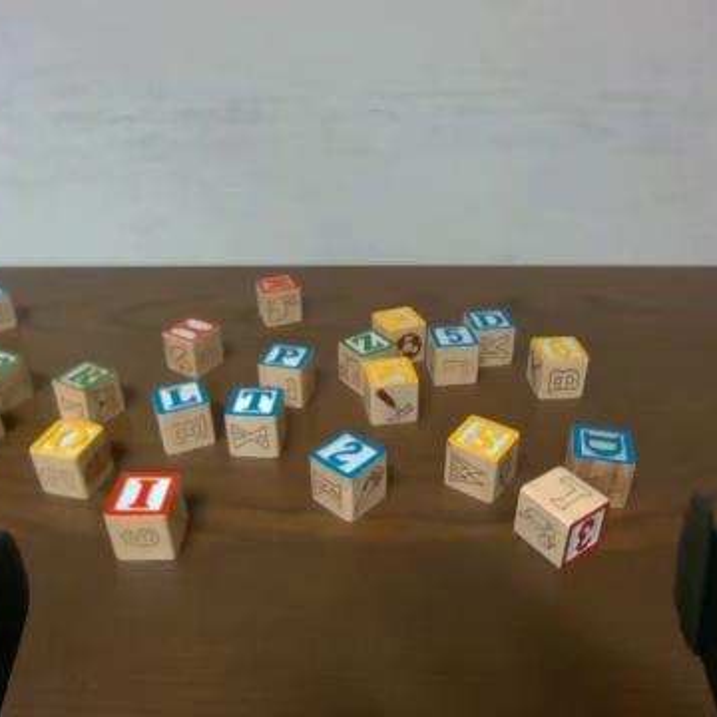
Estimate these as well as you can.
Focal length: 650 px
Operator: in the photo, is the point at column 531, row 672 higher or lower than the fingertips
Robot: lower
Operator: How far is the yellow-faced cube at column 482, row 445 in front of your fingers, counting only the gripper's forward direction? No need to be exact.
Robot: around 22 centimeters
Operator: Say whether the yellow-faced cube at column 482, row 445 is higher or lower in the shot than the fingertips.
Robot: higher
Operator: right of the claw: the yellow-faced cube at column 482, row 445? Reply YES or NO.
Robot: YES
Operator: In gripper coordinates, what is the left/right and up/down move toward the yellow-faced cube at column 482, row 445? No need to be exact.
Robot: right by 7 centimeters; down by 11 centimeters
